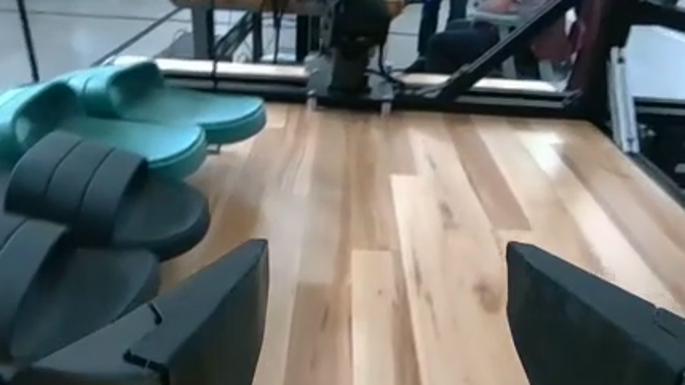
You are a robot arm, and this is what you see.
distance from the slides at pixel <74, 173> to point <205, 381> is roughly 12.4in
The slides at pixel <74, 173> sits 13.4in from the camera.
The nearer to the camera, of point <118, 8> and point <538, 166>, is point <538, 166>.
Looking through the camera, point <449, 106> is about 30.1in away.
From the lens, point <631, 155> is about 26.4in away.
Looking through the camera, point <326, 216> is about 19.7in away.
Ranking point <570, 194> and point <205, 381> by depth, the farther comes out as point <570, 194>.
